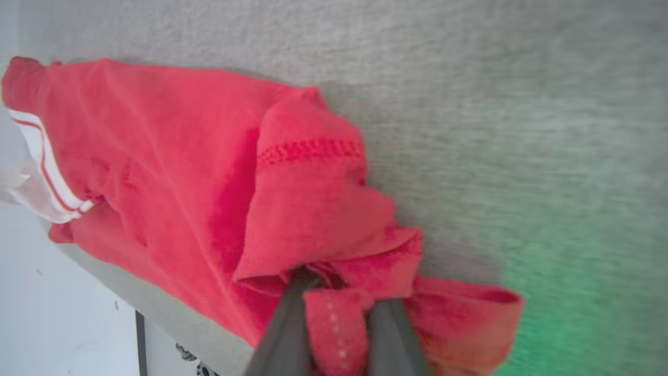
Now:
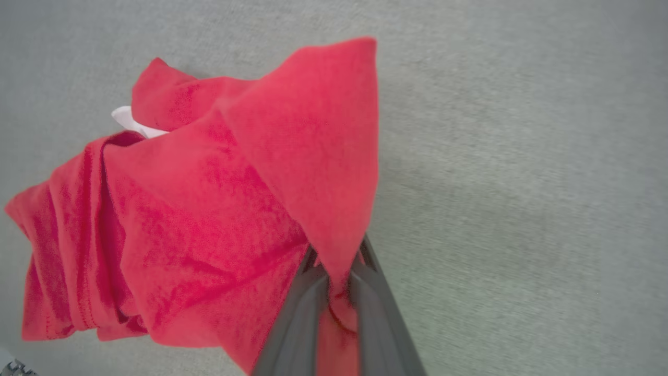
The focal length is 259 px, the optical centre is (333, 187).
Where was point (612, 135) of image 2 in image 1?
out of view
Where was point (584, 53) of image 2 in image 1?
out of view
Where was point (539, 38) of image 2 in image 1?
out of view
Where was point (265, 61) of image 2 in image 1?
out of view
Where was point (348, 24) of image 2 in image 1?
out of view
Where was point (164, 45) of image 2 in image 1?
out of view
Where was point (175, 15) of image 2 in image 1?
out of view
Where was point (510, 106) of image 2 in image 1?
out of view
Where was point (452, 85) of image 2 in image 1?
out of view
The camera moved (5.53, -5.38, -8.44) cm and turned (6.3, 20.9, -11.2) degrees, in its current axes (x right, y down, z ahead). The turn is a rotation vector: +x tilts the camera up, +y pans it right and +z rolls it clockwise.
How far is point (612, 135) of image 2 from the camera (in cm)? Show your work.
Match in image 1: out of view, so can't triangulate
Depth by eye ≈ 16.2 cm
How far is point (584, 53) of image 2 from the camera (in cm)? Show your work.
Match in image 1: out of view, so can't triangulate
Depth by eye ≈ 17.3 cm
